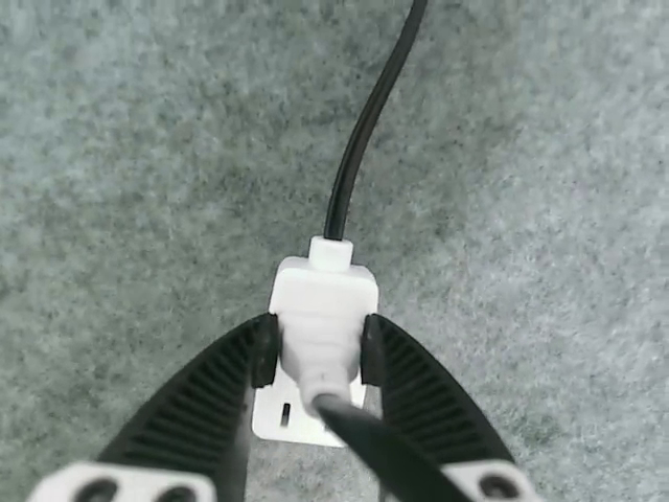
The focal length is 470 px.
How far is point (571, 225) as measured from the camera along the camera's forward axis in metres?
0.135

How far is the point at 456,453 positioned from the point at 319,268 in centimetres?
5.3

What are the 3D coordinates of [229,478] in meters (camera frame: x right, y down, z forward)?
(-0.019, 0.038, 0.079)

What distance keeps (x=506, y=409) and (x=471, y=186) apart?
73 mm

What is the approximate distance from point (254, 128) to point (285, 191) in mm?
18

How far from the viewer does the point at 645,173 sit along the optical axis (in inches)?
5.21

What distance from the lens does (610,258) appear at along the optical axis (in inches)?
5.46

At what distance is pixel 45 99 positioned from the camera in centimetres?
11.7

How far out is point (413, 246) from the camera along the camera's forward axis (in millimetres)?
134

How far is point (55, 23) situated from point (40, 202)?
45mm

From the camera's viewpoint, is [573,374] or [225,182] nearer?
[225,182]

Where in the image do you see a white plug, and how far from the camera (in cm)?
(322,298), 11.5 cm

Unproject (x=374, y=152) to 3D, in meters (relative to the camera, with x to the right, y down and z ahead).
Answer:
(0.008, -0.027, 0.126)

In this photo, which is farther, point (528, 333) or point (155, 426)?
point (528, 333)

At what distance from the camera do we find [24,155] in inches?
4.75

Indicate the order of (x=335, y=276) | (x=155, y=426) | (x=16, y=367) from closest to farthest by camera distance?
1. (x=155, y=426)
2. (x=335, y=276)
3. (x=16, y=367)

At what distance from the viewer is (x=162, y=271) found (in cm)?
13.1

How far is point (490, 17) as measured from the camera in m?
0.118
